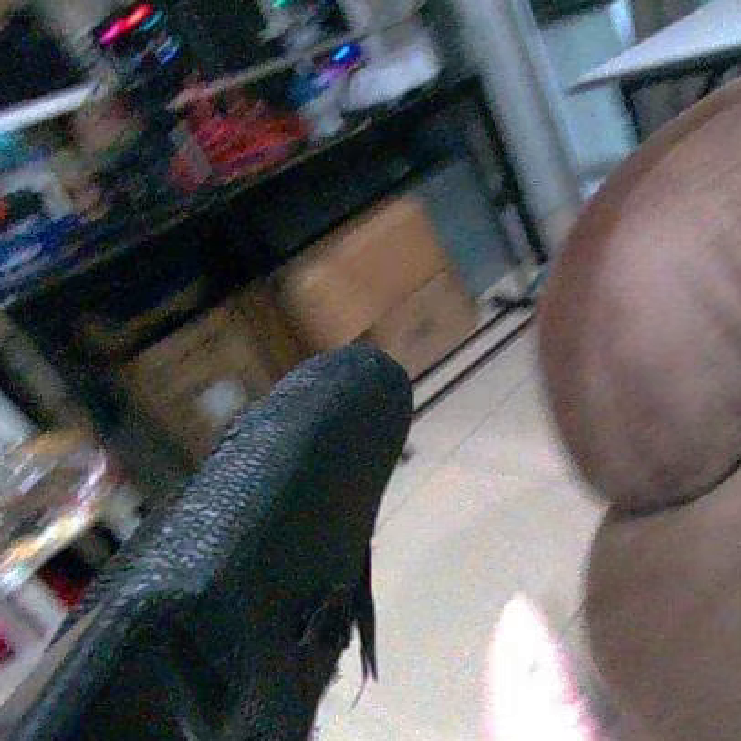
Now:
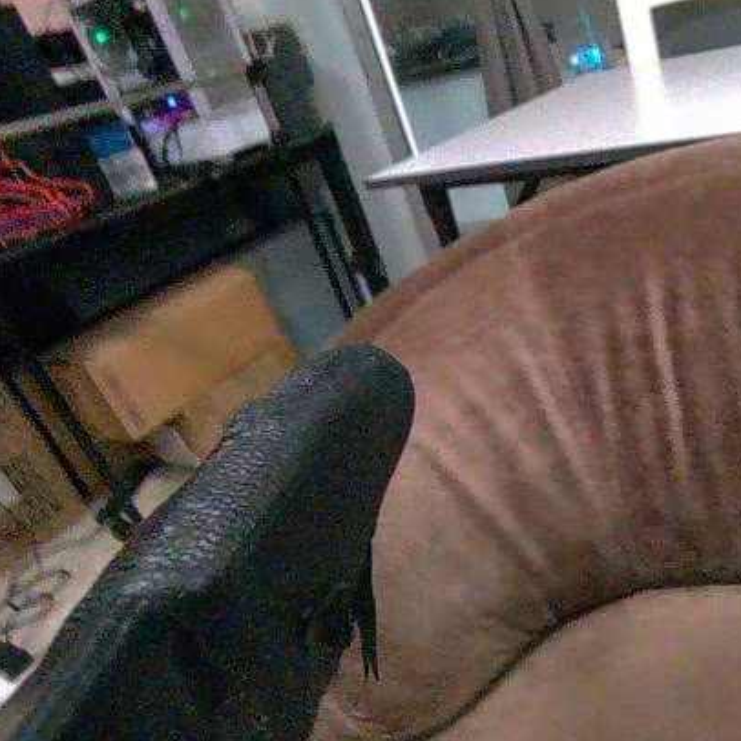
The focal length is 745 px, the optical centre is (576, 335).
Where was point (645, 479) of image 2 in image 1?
out of view
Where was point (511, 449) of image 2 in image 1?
out of view
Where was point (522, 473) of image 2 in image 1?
out of view
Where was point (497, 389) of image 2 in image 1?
[739, 221]
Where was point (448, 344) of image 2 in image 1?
[697, 186]
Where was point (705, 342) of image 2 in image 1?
out of view
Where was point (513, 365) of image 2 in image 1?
out of view
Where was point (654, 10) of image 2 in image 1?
out of view
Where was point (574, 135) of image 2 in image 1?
out of view
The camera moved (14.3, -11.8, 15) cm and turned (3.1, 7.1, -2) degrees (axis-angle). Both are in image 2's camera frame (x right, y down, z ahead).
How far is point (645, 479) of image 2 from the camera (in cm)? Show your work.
Match in image 1: out of view, so can't triangulate
Depth by eye ≈ 64.8 cm
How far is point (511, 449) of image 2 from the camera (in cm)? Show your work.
Match in image 1: out of view, so can't triangulate
Depth by eye ≈ 63.7 cm
